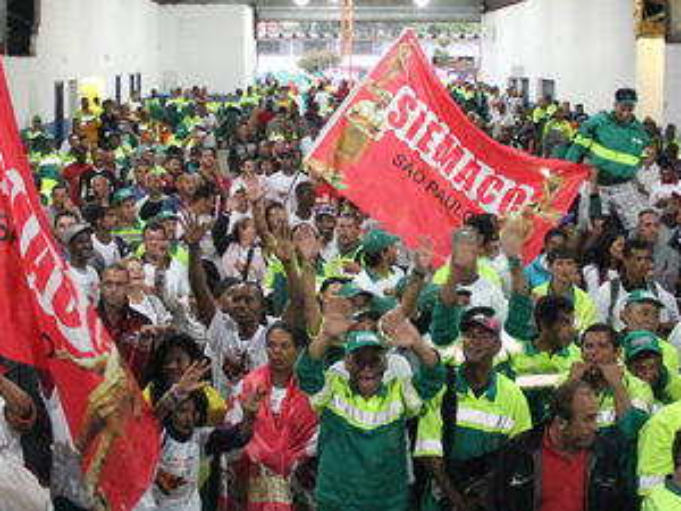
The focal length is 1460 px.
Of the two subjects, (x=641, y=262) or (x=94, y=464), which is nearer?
(x=94, y=464)

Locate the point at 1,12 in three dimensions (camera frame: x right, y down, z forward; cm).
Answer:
(-557, -399, 2394)

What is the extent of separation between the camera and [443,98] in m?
10.1

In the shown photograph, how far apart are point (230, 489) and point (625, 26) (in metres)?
24.2

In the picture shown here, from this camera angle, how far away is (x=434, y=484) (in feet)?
22.2

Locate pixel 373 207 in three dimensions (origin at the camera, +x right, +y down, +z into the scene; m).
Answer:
(0.22, -0.32, 9.70)

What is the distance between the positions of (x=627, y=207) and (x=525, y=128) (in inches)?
674

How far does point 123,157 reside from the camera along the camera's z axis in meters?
20.0

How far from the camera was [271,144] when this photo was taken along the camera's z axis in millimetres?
18529

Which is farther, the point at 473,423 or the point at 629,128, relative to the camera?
the point at 629,128

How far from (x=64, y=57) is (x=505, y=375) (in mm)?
28522

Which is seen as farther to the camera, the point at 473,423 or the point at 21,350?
the point at 473,423

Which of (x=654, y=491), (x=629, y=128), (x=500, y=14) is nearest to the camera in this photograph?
(x=654, y=491)

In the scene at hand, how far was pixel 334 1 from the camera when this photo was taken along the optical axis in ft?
177

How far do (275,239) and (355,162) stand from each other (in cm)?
194

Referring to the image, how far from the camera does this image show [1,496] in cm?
641

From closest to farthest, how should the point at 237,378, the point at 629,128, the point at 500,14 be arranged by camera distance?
the point at 237,378 → the point at 629,128 → the point at 500,14

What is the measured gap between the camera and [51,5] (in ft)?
105

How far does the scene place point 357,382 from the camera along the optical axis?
21.4 ft

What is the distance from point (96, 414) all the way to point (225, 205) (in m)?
8.07

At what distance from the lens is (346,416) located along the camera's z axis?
6.49 meters

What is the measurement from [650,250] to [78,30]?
92.1 ft

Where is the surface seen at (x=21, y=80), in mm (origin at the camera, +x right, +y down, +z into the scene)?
(-6564, -3597, 30027)
